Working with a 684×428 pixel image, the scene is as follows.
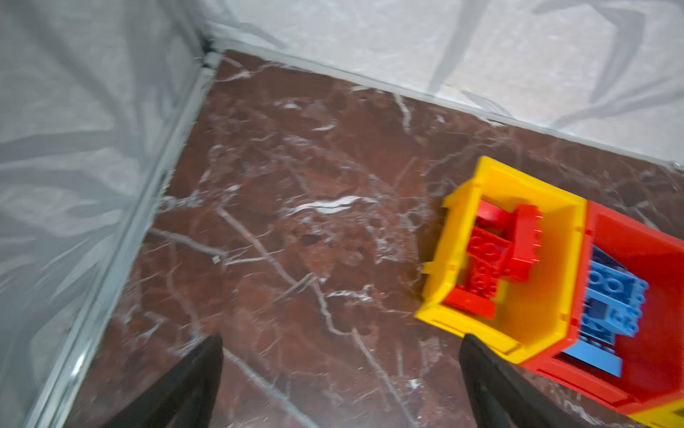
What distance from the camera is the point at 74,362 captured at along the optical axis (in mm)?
280

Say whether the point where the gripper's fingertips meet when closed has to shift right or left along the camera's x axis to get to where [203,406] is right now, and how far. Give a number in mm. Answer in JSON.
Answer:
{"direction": "left", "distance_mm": 47}

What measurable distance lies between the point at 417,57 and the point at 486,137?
0.491 ft

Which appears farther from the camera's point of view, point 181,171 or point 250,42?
point 250,42

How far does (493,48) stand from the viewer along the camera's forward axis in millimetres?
306

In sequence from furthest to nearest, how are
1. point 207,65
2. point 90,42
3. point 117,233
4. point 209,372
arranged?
point 207,65 > point 117,233 > point 90,42 > point 209,372

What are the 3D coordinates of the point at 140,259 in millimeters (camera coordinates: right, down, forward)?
(-253, 55, 303)

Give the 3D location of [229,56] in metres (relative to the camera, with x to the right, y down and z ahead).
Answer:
(-0.174, -0.228, 0.375)

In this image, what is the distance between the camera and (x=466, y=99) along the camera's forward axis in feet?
1.256

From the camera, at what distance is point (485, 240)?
0.945 ft

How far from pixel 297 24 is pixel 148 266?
36.9 centimetres

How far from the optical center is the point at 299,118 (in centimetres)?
35.6

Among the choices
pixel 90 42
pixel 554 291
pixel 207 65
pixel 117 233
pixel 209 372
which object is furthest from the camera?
pixel 207 65

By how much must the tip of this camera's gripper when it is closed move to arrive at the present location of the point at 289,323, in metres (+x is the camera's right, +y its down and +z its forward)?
(-0.061, 0.075, 0.199)

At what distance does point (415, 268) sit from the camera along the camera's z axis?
31.5 centimetres

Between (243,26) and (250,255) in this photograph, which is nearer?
(250,255)

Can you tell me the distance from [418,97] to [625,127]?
0.304 metres

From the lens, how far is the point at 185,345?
0.284m

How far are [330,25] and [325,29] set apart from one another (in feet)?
0.039

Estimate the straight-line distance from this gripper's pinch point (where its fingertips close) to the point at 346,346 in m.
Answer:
0.220

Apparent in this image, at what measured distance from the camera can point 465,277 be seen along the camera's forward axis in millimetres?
310

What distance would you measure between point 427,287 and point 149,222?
365 mm

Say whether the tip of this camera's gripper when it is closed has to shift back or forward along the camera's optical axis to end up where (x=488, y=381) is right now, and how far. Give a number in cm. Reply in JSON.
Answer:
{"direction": "back", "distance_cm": 1.8}

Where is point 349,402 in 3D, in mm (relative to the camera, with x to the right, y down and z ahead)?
(10, 204, 277)

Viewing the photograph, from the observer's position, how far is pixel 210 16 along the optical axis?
372 millimetres

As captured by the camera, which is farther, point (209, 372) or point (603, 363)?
point (603, 363)

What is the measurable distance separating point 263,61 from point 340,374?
1.403 feet
